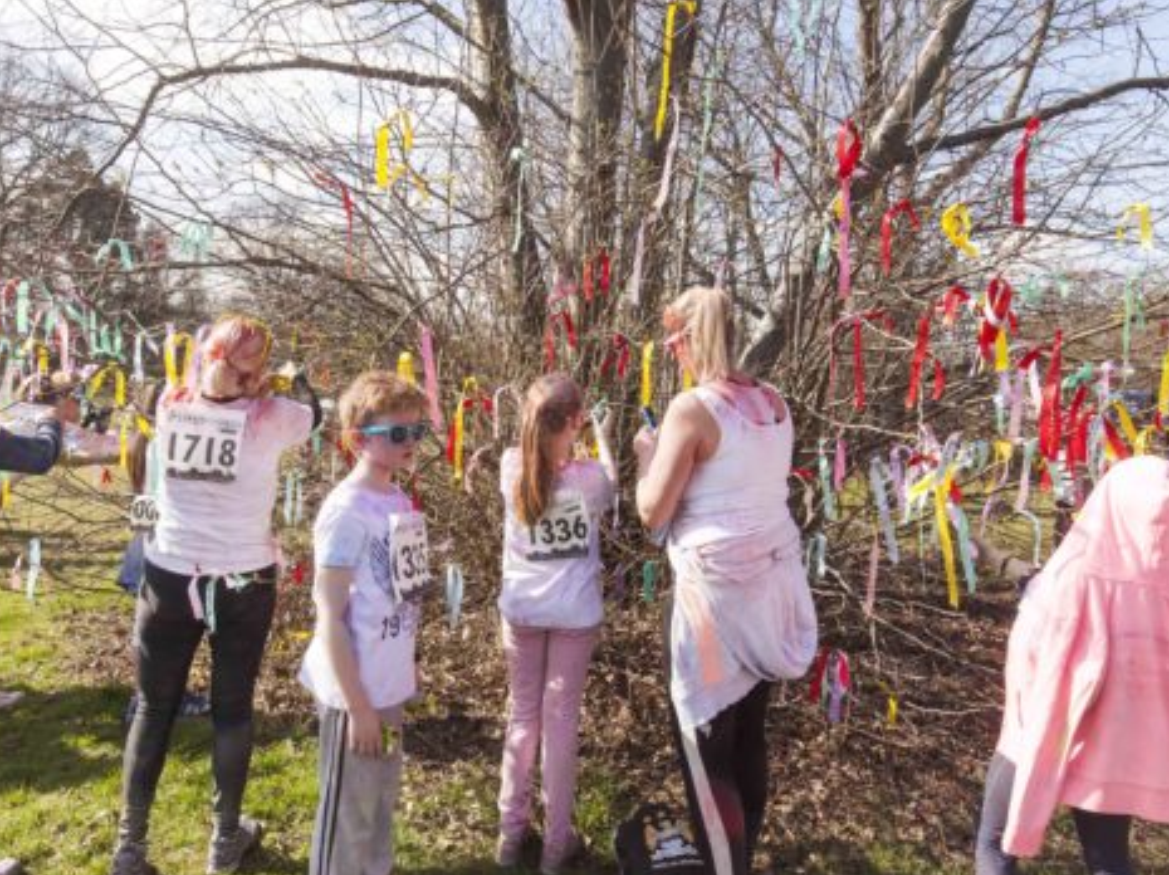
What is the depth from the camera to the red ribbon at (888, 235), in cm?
344.9
